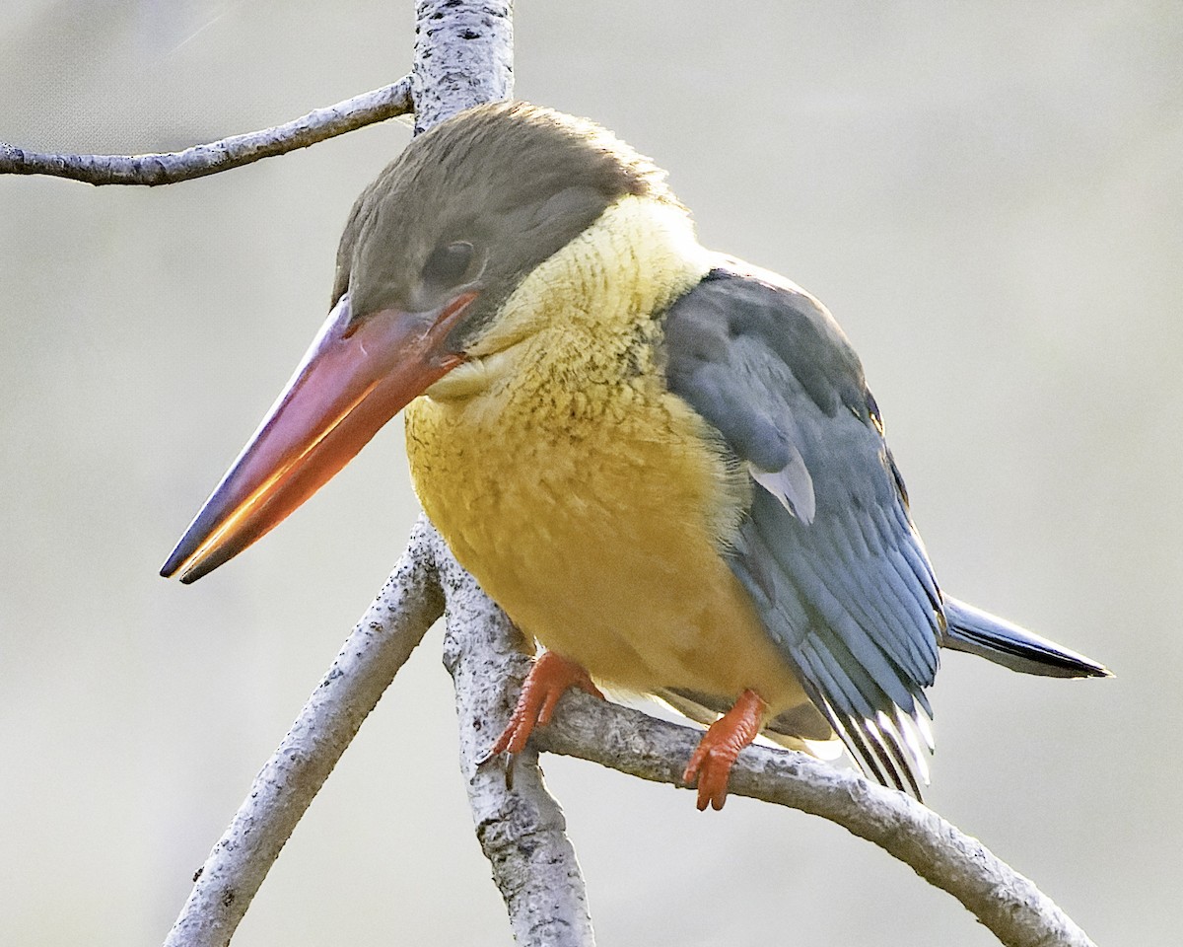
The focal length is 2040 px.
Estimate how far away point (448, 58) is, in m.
0.526
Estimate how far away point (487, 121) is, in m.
0.431
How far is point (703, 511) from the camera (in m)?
0.426
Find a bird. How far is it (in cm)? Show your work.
Pixel: (622, 449)
Opposite edges: (345, 229), (928, 704)
Apparent span = sqrt((928 - 345)^2 + (704 - 229)^2) = 752 px
True span: about 16.0 cm
Depth = focal length * true span / apparent span = 2040 * 16.0 / 752 = 43.4 cm
